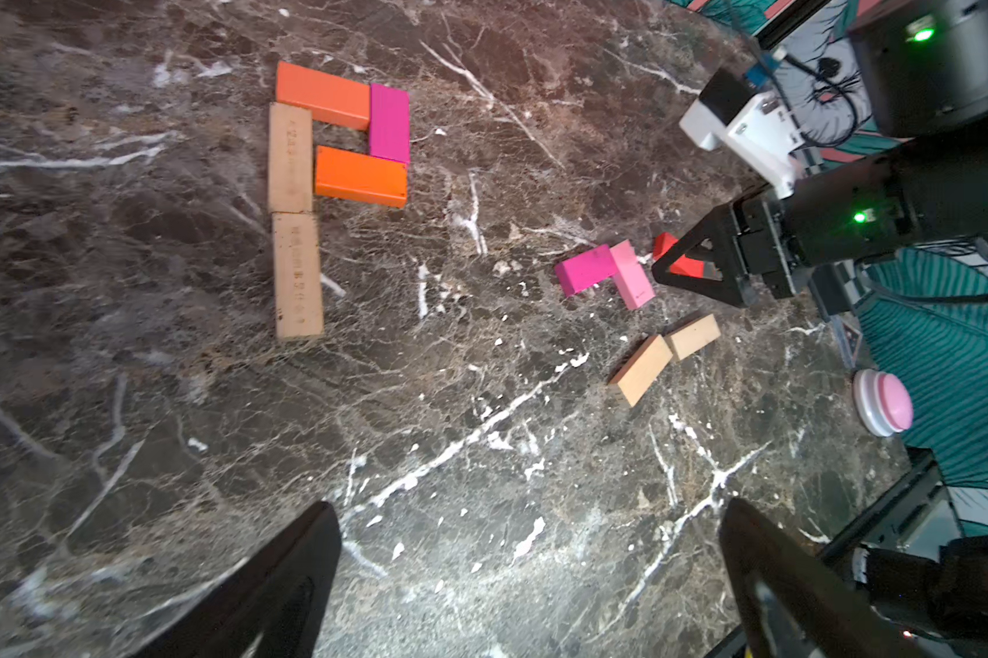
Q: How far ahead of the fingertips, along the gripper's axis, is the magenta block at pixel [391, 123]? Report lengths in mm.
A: 262mm.
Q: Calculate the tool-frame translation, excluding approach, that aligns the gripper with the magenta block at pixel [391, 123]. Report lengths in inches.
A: 4.0in to the left, then 2.5in up.
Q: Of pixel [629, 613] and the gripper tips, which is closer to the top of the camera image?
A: The gripper tips.
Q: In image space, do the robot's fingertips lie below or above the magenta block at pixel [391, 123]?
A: Below.
